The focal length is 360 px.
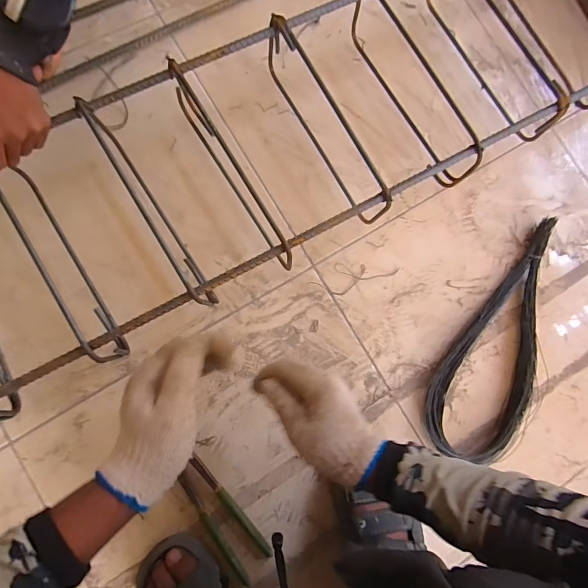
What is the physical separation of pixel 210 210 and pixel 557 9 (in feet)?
2.510

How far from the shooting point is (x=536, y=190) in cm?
61.9

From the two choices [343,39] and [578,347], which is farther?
[343,39]

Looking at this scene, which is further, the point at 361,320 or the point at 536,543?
the point at 361,320

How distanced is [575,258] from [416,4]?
21.09 inches

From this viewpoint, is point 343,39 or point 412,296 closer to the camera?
point 412,296

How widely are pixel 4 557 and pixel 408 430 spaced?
0.480 m

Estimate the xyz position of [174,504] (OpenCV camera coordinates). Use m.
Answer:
(-0.166, 0.293, 0.488)

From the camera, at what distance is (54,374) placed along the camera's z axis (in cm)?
51.4

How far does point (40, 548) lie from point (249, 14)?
0.781m

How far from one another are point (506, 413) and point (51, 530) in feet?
1.936

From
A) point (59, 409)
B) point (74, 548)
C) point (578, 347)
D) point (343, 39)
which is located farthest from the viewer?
point (343, 39)

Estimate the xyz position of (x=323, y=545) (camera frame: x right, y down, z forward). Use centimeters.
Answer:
(4.3, 37.2, 51.2)

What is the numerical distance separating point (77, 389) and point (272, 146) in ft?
1.588

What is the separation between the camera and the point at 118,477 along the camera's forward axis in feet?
0.925

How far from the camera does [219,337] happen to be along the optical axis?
13.38 inches

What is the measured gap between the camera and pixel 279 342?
555 millimetres

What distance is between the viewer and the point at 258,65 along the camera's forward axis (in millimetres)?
618

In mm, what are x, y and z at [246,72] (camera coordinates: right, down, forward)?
(-80, -373, 618)

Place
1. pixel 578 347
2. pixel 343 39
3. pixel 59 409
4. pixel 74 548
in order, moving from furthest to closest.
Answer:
pixel 343 39 > pixel 578 347 > pixel 59 409 > pixel 74 548

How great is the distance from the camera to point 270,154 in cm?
60.6

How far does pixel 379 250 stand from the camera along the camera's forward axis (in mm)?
585

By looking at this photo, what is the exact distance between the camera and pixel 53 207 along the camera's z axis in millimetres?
551
